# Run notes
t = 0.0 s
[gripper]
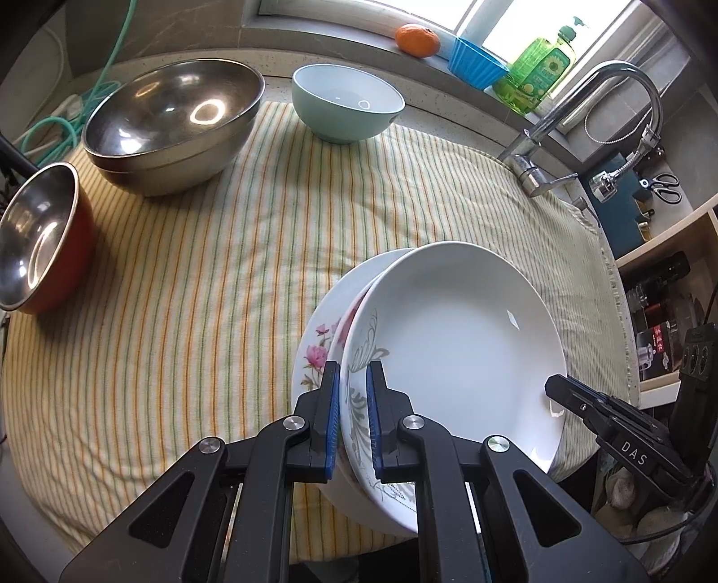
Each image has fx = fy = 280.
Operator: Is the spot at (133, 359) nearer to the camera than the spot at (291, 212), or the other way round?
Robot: The spot at (133, 359)
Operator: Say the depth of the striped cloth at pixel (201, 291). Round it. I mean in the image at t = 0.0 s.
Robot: 16 cm
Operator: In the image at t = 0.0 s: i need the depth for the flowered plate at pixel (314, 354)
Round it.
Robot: 15 cm
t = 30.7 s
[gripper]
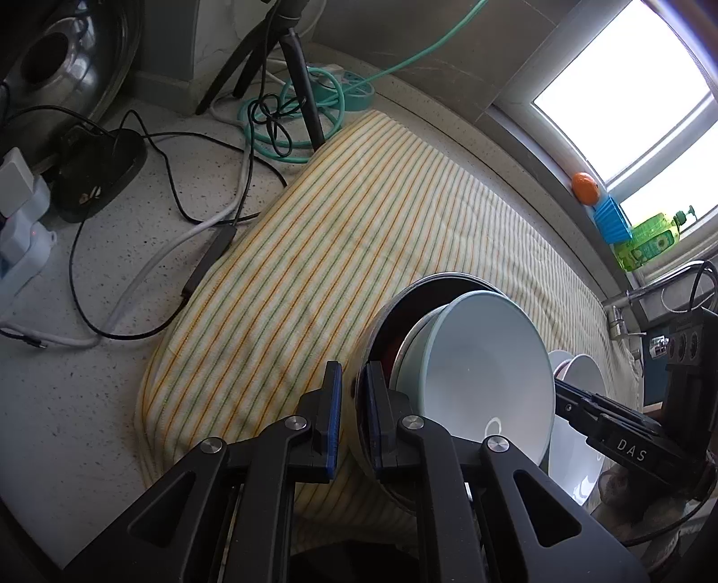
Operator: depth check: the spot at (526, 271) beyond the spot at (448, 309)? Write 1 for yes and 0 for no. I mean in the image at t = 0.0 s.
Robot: 1
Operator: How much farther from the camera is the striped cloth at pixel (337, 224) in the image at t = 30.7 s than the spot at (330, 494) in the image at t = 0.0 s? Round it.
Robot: 11 cm
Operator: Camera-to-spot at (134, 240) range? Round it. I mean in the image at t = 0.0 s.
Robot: 15 cm
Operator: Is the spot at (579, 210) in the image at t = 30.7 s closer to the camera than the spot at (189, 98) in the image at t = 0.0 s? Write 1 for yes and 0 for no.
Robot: 0
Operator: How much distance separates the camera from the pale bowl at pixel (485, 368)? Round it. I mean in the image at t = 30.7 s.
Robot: 14 cm
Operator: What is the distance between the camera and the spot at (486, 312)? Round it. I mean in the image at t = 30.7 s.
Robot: 13 cm
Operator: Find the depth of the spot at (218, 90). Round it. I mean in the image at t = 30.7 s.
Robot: 23 cm
